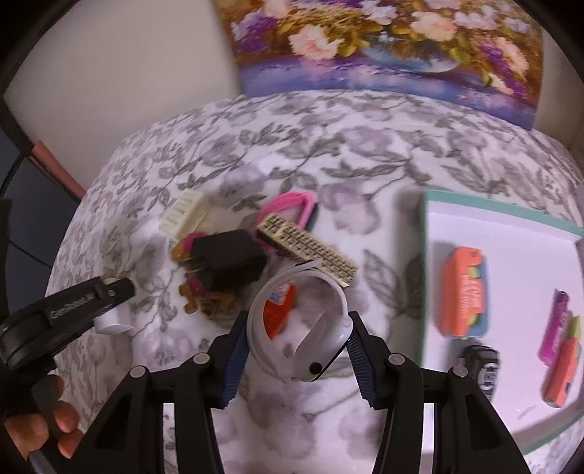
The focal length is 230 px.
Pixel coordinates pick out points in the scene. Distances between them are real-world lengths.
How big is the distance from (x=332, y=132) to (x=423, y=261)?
196 mm

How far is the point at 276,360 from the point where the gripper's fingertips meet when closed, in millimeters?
34

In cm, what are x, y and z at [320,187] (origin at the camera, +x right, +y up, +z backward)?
(2.5, 6.9, -21.7)

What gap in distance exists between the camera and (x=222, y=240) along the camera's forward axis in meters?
0.169

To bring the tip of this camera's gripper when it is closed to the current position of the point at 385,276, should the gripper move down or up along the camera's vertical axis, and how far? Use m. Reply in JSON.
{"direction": "up", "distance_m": 0.021}

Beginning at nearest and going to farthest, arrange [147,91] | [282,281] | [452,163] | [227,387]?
[227,387]
[282,281]
[452,163]
[147,91]

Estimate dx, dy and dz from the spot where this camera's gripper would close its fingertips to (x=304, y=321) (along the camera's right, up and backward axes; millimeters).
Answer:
(6, -14, -40)

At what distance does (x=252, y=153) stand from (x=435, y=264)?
248 millimetres

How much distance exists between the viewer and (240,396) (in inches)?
6.02

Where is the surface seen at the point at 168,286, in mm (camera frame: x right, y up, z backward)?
(-137, -31, -211)

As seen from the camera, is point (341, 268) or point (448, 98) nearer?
point (341, 268)

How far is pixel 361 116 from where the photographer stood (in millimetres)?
259

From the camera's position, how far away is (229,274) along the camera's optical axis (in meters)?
0.160

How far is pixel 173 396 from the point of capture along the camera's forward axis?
61mm

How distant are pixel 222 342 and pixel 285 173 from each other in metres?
0.200

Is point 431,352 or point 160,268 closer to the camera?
point 431,352

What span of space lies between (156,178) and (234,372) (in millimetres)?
357

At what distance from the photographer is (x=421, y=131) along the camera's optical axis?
0.228m

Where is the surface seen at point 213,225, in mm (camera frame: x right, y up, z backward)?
(-90, 35, -230)

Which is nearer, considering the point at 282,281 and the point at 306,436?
the point at 282,281

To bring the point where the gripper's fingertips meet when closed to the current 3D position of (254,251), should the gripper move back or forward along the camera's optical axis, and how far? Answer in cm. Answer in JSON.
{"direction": "forward", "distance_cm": 4.7}

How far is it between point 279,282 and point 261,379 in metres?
0.102

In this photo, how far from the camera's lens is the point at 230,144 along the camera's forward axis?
0.954 ft

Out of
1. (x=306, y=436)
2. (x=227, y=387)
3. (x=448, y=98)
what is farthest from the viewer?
(x=448, y=98)

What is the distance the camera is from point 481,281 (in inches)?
4.98

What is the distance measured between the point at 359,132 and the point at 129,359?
1.243ft

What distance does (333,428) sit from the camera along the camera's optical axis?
5.10 inches
